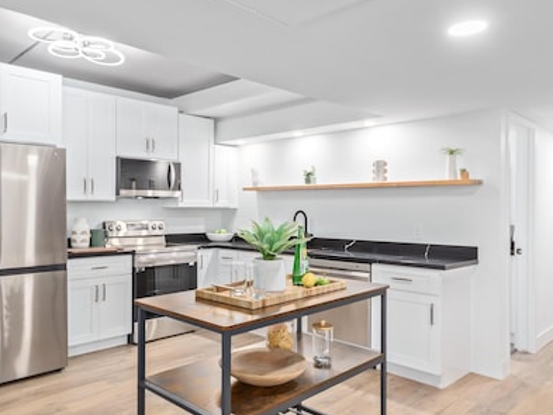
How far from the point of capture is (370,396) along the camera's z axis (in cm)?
347

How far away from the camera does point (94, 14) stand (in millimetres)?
1973

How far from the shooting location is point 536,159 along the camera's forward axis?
4852mm

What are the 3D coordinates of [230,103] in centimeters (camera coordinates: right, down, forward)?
(-49, -108, 477)

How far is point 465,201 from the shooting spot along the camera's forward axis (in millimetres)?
4243

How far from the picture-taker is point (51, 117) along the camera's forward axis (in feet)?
12.1

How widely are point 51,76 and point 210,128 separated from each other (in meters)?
2.15

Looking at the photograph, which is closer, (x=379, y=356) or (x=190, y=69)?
(x=379, y=356)

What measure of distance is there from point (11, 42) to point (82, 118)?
95cm

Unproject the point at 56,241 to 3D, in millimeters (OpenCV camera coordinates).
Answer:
(-1802, 277, 3628)

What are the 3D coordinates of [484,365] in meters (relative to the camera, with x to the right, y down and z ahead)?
(1.69, 1.30, 4.09)

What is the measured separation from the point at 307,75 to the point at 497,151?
1.95m

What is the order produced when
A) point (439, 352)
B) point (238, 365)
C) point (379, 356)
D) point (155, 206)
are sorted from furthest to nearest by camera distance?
point (155, 206) → point (439, 352) → point (379, 356) → point (238, 365)

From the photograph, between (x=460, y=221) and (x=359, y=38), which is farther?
(x=460, y=221)

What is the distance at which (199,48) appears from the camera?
2.46 m

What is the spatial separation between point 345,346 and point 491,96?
7.13 ft

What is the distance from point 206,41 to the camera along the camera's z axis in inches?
92.9

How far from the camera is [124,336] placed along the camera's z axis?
4.44m

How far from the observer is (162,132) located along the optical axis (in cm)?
492

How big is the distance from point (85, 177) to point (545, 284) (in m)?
4.73

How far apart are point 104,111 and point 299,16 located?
114 inches

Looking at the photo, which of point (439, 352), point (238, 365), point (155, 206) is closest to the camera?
point (238, 365)

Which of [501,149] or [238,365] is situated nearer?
[238,365]
